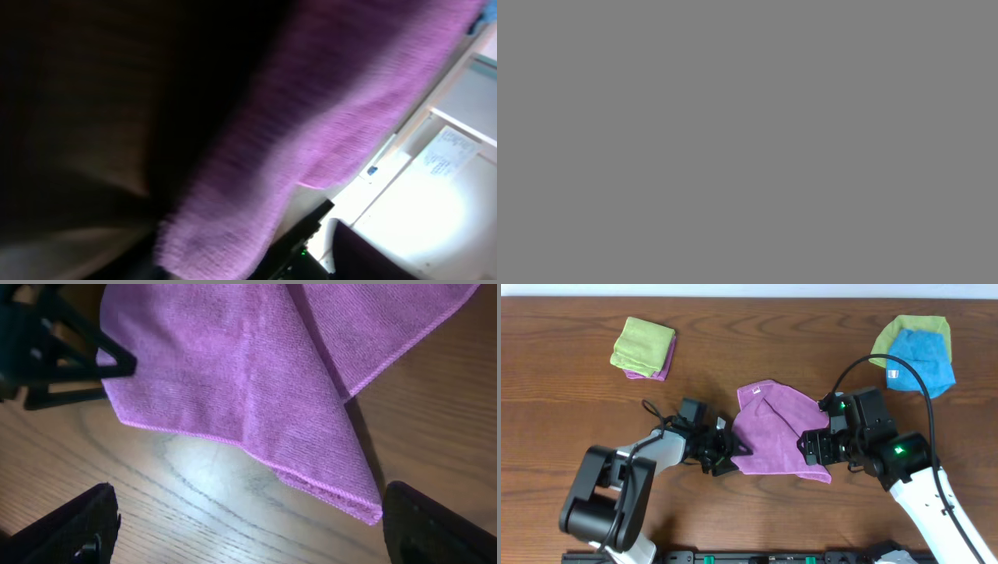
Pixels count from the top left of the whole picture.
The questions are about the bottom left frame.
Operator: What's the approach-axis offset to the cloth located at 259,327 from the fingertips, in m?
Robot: 0.170
